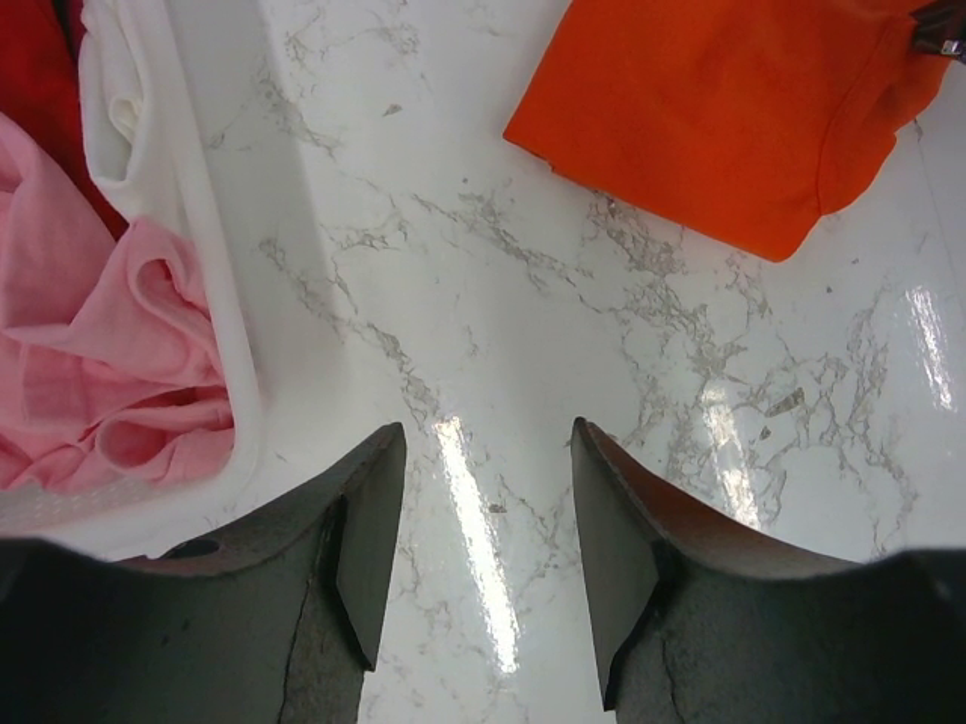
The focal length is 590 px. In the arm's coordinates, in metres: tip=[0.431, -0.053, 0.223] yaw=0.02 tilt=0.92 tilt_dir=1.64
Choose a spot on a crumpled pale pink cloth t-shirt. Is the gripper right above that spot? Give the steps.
Crumpled pale pink cloth t-shirt: pixel (91, 347)
Where the gripper would land: (514, 407)
Offset right in the picture ≈ -0.169 m
Offset up in the picture ≈ 0.029 m
Picture right, in the arm's axes = (cos(yaw), sin(yaw)) = (cos(0.02), sin(0.02)) = (1.000, 0.020)
Picture up, in the arm's axes = (-sin(yaw), cos(yaw)) = (-0.020, 1.000)
Move = offset right × picture right + offset up × picture up = -0.169 × (1.000, 0.020) + 0.029 × (-0.020, 1.000) = (-0.170, 0.026) m
Goal = tip + move = (0.431, -0.053) + (-0.170, 0.026) = (0.261, -0.027) m
Distance to move = √((-0.170)² + 0.026²) = 0.172 m
Lined up (within 0.02 m)? 0.172 ≥ 0.02, so no
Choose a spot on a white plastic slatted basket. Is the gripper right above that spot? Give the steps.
White plastic slatted basket: pixel (227, 317)
Where the gripper would land: (514, 407)
Offset right in the picture ≈ -0.121 m
Offset up in the picture ≈ 0.043 m
Picture right, in the arm's axes = (cos(yaw), sin(yaw)) = (cos(0.02), sin(0.02)) = (1.000, 0.020)
Picture up, in the arm's axes = (-sin(yaw), cos(yaw)) = (-0.020, 1.000)
Move = offset right × picture right + offset up × picture up = -0.121 × (1.000, 0.020) + 0.043 × (-0.020, 1.000) = (-0.122, 0.041) m
Goal = tip + move = (0.431, -0.053) + (-0.122, 0.041) = (0.309, -0.012) m
Distance to move = √((-0.122)² + 0.041²) = 0.129 m
Lined up (within 0.02 m)? 0.129 ≥ 0.02, so no
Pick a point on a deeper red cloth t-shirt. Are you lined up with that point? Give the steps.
Deeper red cloth t-shirt: pixel (30, 91)
Where the gripper would land: (514, 407)
Offset right in the picture ≈ -0.201 m
Offset up in the picture ≈ 0.140 m
Picture right, in the arm's axes = (cos(yaw), sin(yaw)) = (cos(0.02), sin(0.02)) = (1.000, 0.020)
Picture up, in the arm's axes = (-sin(yaw), cos(yaw)) = (-0.020, 1.000)
Move = offset right × picture right + offset up × picture up = -0.201 × (1.000, 0.020) + 0.140 × (-0.020, 1.000) = (-0.204, 0.136) m
Goal = tip + move = (0.431, -0.053) + (-0.204, 0.136) = (0.227, 0.083) m
Distance to move = √((-0.204)² + 0.136²) = 0.245 m
Lined up (within 0.02 m)? 0.245 ≥ 0.02, so no
